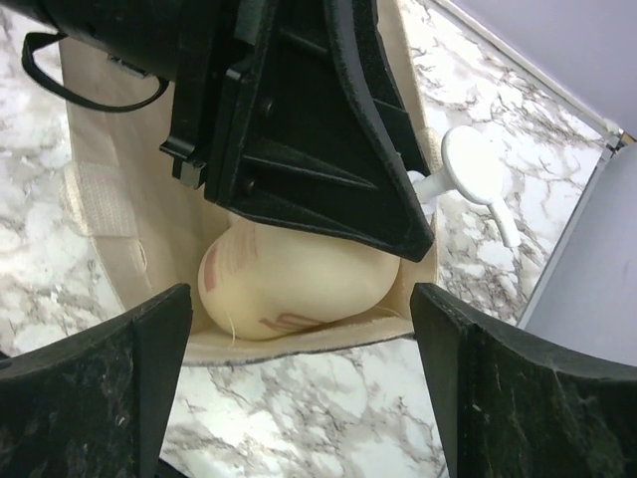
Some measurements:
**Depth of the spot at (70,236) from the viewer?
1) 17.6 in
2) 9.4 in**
1

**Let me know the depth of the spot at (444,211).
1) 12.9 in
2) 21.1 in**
2

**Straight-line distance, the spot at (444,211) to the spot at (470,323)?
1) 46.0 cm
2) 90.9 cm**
1

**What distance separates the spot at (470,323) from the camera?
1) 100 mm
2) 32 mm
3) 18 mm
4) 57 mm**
1

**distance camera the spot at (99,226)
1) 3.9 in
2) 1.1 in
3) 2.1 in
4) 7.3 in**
4

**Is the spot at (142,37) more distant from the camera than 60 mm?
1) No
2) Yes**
2

